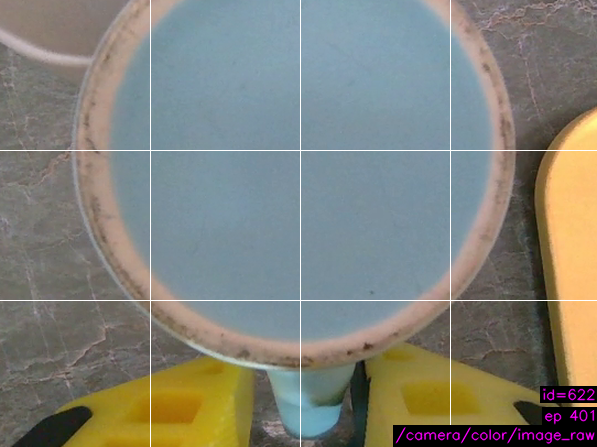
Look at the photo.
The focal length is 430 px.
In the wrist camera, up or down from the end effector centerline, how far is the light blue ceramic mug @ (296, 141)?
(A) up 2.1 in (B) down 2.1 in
(A) up 2.1 in

